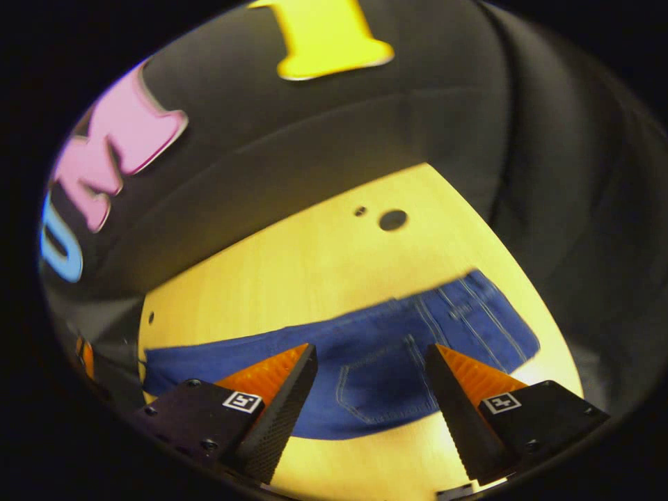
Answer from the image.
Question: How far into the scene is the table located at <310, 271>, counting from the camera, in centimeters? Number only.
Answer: 31.7

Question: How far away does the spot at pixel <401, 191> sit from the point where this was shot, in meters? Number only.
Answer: 0.361

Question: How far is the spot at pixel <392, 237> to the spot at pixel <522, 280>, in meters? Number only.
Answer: 0.188

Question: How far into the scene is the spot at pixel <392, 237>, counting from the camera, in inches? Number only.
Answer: 11.9

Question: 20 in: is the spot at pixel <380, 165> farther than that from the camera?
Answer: no

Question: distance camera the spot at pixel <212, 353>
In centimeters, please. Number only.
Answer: 28.4

